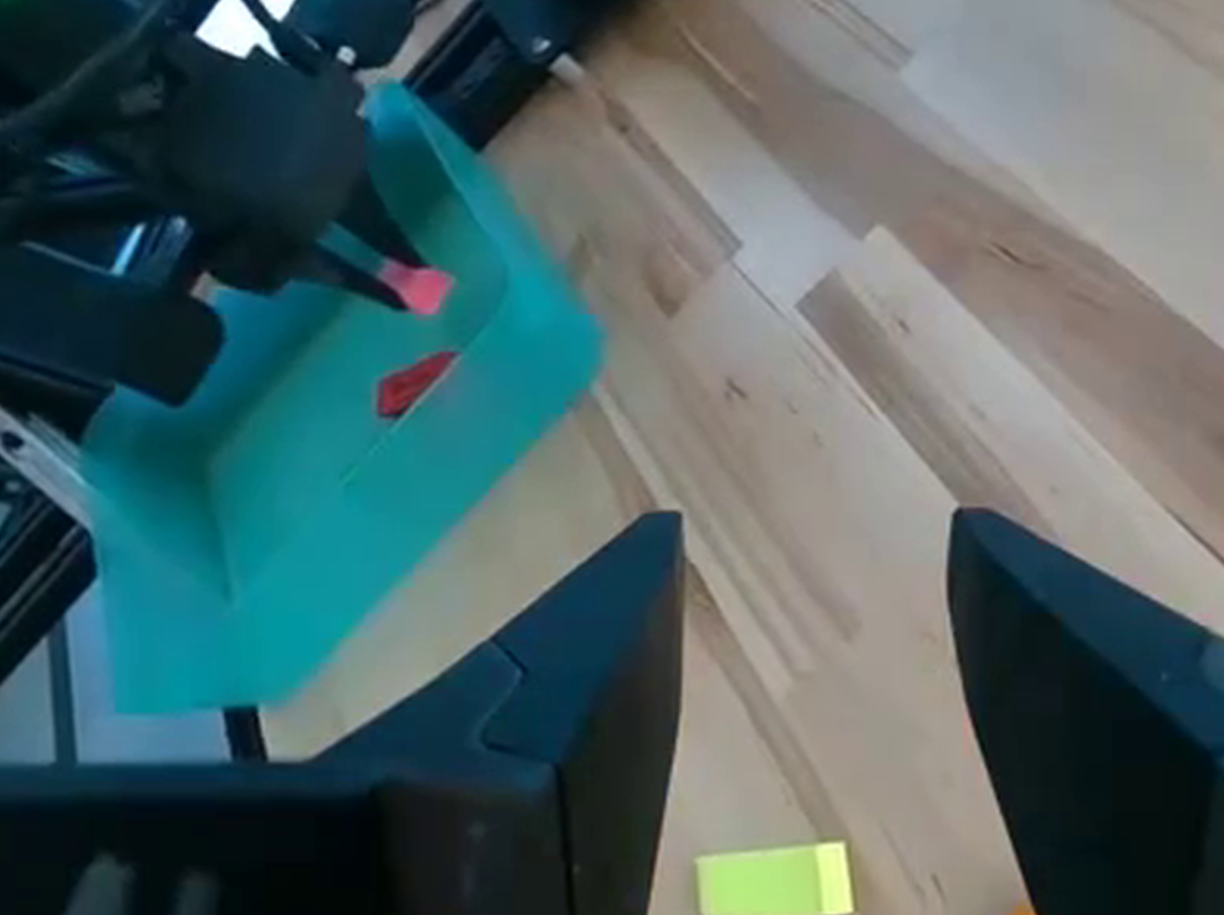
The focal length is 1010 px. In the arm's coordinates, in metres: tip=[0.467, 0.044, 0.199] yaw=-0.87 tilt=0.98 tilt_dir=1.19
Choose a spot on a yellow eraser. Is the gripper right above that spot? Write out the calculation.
Yellow eraser: at (786, 885)
Spot straight below the gripper: (1221, 749)
Gap right in the picture ≈ -0.125 m
Gap up in the picture ≈ -0.030 m
Picture right, in the arm's axes = (cos(yaw), sin(yaw)) = (cos(-0.87), sin(-0.87)) = (0.645, -0.764)
Picture up, in the arm's axes = (-sin(yaw), cos(yaw)) = (0.764, 0.645)
Move = gap right × picture right + gap up × picture up = -0.125 × (0.645, -0.764) + (-0.030) × (0.764, 0.645) = (-0.104, 0.076) m
Target = tip + move = (0.467, 0.044) + (-0.104, 0.076) = (0.363, 0.120) m
Distance to move = √((-0.104)² + 0.076²) = 0.129 m
Lined up (within 0.02 m)? 0.129 ≥ 0.02, so no
